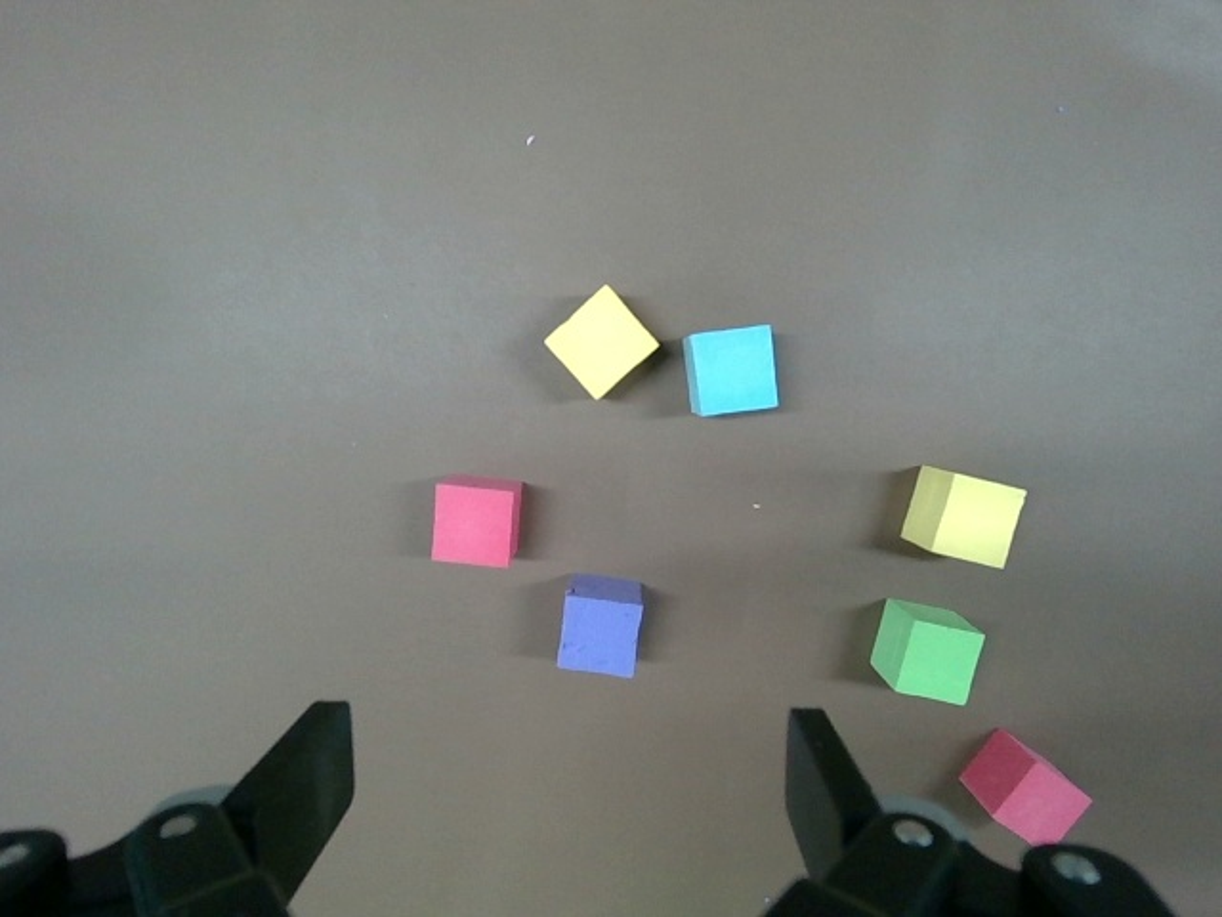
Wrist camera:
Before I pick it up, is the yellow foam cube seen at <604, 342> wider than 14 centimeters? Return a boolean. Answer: false
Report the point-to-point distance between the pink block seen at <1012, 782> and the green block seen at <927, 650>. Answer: 14 centimeters
